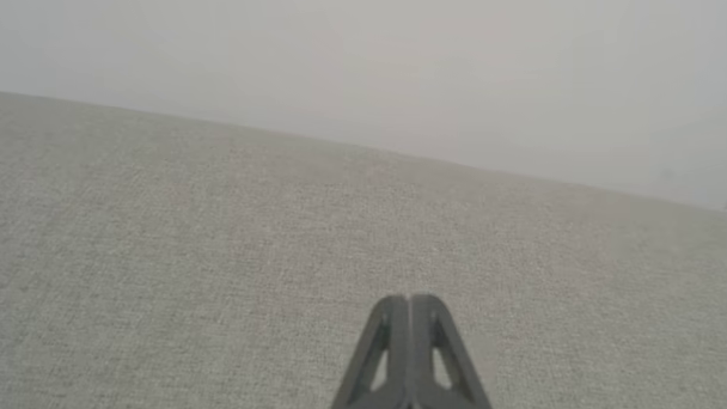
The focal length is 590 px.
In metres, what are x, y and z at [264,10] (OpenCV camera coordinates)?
(-0.098, -0.196, 0.604)

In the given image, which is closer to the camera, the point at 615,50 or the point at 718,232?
the point at 718,232

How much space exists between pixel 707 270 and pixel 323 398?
0.774 ft

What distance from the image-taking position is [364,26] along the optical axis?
2.012ft

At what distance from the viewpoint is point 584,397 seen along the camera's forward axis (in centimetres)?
24.0

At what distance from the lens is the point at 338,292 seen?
0.282 metres

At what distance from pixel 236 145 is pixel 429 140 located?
0.316 meters

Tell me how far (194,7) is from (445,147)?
0.997 feet

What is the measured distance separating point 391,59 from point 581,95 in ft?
0.726

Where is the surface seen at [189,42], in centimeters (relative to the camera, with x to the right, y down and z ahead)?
(-17.6, -16.6, 62.0)

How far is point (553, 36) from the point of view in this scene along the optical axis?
618 mm

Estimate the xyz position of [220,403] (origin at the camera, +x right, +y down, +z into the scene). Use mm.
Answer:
(-54, 77, 229)

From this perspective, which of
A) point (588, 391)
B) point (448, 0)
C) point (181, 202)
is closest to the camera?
point (588, 391)

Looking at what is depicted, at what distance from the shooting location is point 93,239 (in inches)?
11.96

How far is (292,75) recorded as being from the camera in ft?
2.094

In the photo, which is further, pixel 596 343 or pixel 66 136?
pixel 66 136

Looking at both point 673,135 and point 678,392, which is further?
point 673,135

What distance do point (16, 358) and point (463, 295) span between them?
0.627ft

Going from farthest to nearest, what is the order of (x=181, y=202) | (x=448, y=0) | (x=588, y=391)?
(x=448, y=0) > (x=181, y=202) > (x=588, y=391)

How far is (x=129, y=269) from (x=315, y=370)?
10.6 cm

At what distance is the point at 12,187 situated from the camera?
0.341 meters

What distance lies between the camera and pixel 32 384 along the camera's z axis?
0.751 ft

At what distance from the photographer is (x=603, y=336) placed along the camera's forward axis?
0.885 feet
